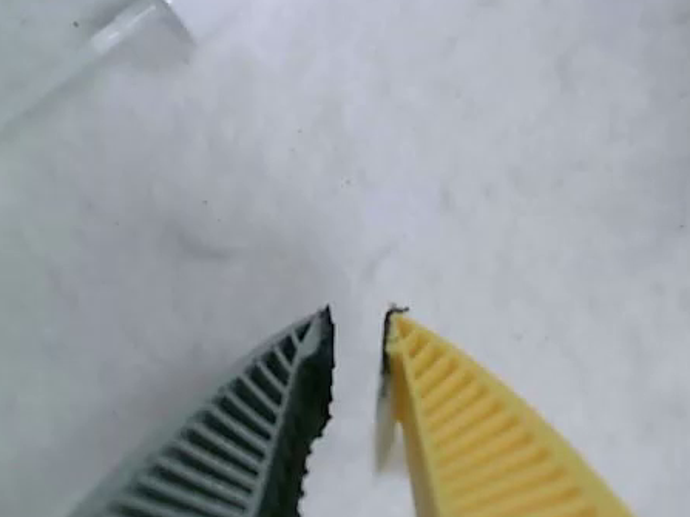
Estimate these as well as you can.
[request] Depth estimate for the spot at (542, 30), please. Give it in centimeters.
[reply] 17.5 centimetres
[request] Can you tell how far the spot at (638, 206) is from the camera in centimeters?
[reply] 16.5 centimetres
[request] Work out how far the spot at (542, 30) is from the spot at (107, 425). Give it in centimeters.
[reply] 14.3 centimetres
[request] Find the distance between the spot at (516, 343) and the spot at (638, 206). Give it in centimeters.
[reply] 4.5 centimetres
[request] Is the separation between the spot at (360, 273) and the camera under 30 centimetres? Reply YES or NO.
[reply] YES
[request] Give me the range from the camera to the spot at (107, 425). Give it in centimeters.
[reply] 16.6 centimetres
